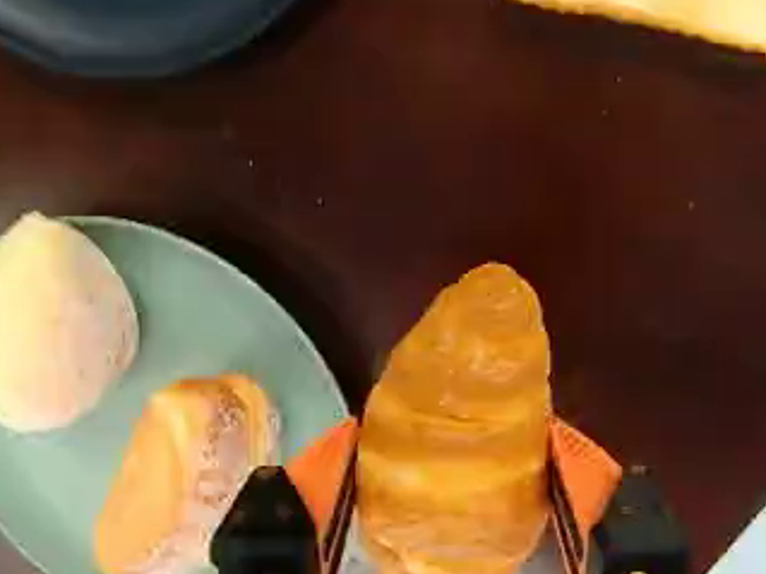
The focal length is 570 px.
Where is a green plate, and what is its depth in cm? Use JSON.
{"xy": [207, 320], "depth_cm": 29.4}
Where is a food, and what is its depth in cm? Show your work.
Pixel: (459, 409)
Edge pixels: (358, 447), (546, 447)
Span in the image = 546 - 358 = 188 px
Physical span ≈ 5.6 cm
Distance = focal length * physical span / span in the image = 570 * 5.6 / 188 = 17.0 cm
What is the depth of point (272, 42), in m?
0.247
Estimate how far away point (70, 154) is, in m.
0.279
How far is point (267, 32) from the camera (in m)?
0.246
